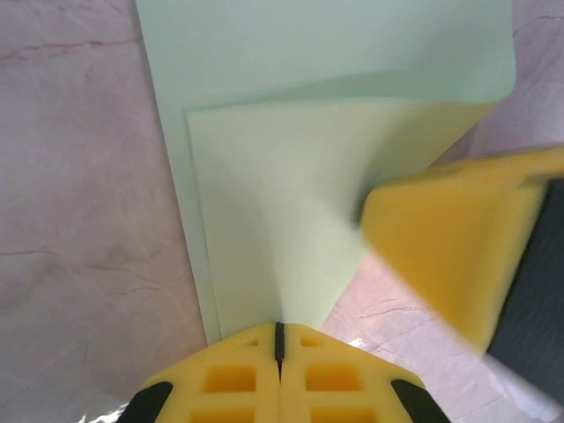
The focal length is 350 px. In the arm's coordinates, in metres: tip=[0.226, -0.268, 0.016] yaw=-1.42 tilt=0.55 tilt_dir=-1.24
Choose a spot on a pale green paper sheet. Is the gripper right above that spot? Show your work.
Pale green paper sheet: pixel (296, 105)
Where the gripper would land: (276, 339)
Offset right in the image ≈ 0.005 m
Offset up in the image ≈ 0.061 m
Image right, in the arm's axes = (cos(yaw), sin(yaw)) = (cos(-1.42), sin(-1.42)) = (0.150, -0.989)
Image up, in the arm's axes = (-sin(yaw), cos(yaw)) = (0.989, 0.150)
Move = offset right × image right + offset up × image up = 0.005 × (0.150, -0.989) + 0.061 × (0.989, 0.150) = (0.061, 0.004) m
Goal = tip + move = (0.226, -0.268) + (0.061, 0.004) = (0.287, -0.264) m
Length of the move = √(0.061² + 0.004²) = 0.061 m
Lined up (within 0.02 m)? 0.061 ≥ 0.02, so no
